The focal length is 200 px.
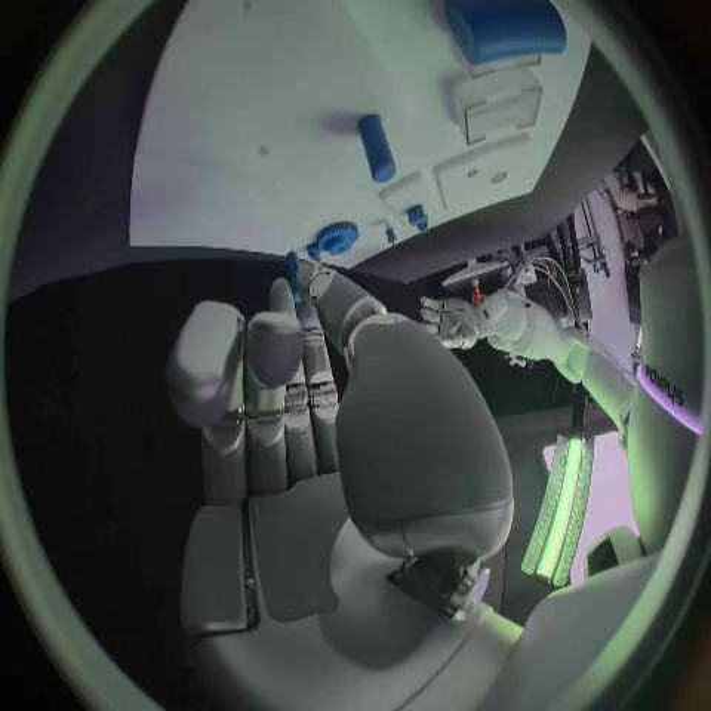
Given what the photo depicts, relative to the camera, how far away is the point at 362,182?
17.2cm

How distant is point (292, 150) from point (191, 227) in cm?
11.6

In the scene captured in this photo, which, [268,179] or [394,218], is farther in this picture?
[394,218]

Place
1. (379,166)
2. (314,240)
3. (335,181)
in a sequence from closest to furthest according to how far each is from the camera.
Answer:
(379,166) → (335,181) → (314,240)

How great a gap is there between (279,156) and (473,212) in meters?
0.336

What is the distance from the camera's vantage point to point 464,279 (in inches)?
62.53

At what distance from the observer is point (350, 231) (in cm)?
24.9

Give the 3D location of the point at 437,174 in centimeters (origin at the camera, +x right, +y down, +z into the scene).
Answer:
(9.5, -15.7, 17.4)

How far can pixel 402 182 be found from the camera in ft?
0.609

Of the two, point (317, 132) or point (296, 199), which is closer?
point (317, 132)

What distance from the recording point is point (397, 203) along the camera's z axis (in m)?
0.224

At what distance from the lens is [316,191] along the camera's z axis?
0.165 meters

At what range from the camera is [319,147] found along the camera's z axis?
11.4 cm

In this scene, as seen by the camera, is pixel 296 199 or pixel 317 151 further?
pixel 296 199

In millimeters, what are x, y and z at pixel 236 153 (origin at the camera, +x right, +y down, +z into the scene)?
(-75, -104, 92)

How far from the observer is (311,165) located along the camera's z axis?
130 millimetres

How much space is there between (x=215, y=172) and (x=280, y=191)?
2.42 inches

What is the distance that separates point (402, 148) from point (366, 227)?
13.5 cm

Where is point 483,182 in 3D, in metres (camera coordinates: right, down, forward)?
(0.172, -0.178, 0.191)

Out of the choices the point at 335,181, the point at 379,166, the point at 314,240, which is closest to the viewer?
the point at 379,166

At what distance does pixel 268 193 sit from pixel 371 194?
0.112 meters

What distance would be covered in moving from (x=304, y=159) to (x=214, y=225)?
0.105m

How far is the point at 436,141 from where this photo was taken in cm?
13.2
